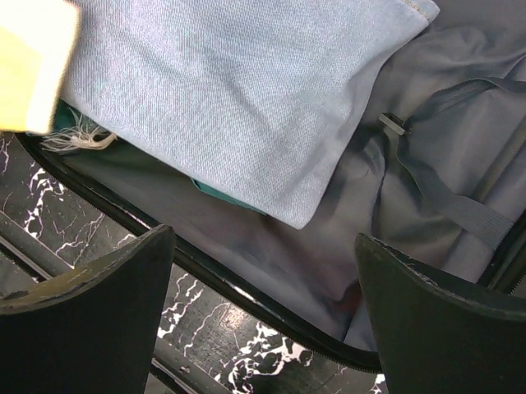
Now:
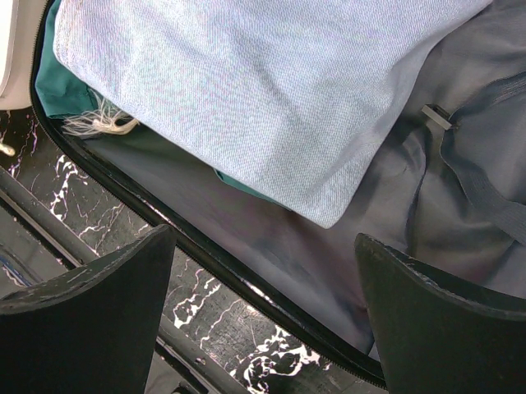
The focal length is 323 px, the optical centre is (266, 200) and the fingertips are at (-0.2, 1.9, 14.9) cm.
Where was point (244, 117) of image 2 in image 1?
[218, 129]
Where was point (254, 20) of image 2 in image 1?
[224, 42]
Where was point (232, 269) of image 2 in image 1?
[214, 271]
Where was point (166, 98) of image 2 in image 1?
[144, 113]
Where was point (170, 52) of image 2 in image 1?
[147, 71]
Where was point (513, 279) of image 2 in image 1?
[462, 263]
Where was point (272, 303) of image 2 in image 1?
[255, 302]
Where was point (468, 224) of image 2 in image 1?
[424, 218]
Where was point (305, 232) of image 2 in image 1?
[279, 234]
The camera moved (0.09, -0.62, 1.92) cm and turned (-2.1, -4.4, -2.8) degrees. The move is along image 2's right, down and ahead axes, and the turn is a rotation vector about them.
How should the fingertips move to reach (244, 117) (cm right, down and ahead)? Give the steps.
Same point in image 1: (218, 129)
Lens distortion: small
Corrected for the turn = (218, 129) rotated by (2.1, 4.4, 2.8) degrees = (247, 115)
Parallax in x = 247 − 244 = 3 px, too small to triangulate
Depth by eye ≈ 23.1 cm
Right of the camera = (x − centre x) × depth / focal length = (244 − 266) × 23.1 / 323 = -1.6 cm
Down from the camera = (y − centre y) × depth / focal length = (117 − 200) × 23.1 / 323 = -5.9 cm
From the fingertips = (right, down, depth) − fingertips = (-1.6, -5.9, 23.1) − (-0.2, 1.9, 14.9) = (-1.4, -7.8, 8.2) cm
Between the fingers? no
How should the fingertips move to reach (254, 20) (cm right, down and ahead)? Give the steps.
Same point in image 1: (224, 42)
Lens distortion: small
Corrected for the turn = (224, 42) rotated by (2.1, 4.4, 2.8) degrees = (257, 27)
Parallax in y = 27 − 20 = 7 px, too small to triangulate
Depth by eye ≈ 20.9 cm
Right of the camera ≈ -0.8 cm
Down from the camera ≈ -11.8 cm
From the fingertips = (right, down, depth) − fingertips = (-0.8, -11.8, 20.9) − (-0.2, 1.9, 14.9) = (-0.6, -13.7, 6.0) cm
Between the fingers? no
